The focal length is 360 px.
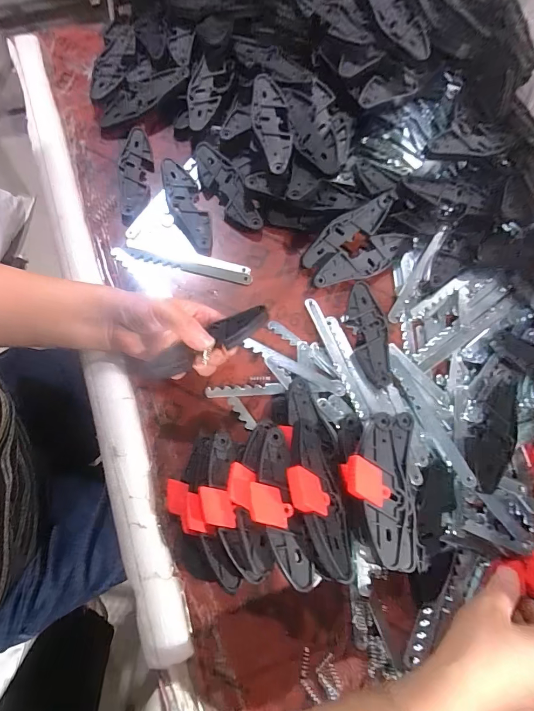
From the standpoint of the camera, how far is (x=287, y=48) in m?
0.471

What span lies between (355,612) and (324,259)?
0.364 metres

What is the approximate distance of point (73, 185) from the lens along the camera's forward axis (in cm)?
42.2

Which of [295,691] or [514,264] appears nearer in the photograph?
[295,691]

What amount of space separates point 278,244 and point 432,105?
26.9 cm

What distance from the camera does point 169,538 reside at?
0.332 m

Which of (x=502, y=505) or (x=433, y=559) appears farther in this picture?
(x=502, y=505)

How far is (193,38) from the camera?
0.475 metres

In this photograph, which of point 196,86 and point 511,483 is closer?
point 511,483

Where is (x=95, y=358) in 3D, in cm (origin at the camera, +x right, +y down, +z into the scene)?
(-18.5, 0.4, 35.8)

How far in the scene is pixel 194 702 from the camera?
0.291 m

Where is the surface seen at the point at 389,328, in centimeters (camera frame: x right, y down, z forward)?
(13.0, -2.8, 43.7)

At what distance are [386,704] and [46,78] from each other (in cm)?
74.6

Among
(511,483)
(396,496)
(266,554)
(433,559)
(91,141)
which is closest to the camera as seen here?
(266,554)

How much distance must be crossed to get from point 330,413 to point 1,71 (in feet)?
6.423

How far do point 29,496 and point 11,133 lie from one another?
4.823 ft

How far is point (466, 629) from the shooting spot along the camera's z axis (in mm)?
293

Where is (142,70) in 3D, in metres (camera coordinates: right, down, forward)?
(-0.167, -0.363, 0.468)

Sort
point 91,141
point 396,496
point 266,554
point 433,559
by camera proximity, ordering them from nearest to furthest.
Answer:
1. point 266,554
2. point 396,496
3. point 433,559
4. point 91,141

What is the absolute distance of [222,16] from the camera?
475mm

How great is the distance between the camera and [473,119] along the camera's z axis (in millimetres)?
486

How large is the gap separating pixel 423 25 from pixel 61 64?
444 millimetres

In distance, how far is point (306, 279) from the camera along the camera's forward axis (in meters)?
0.444
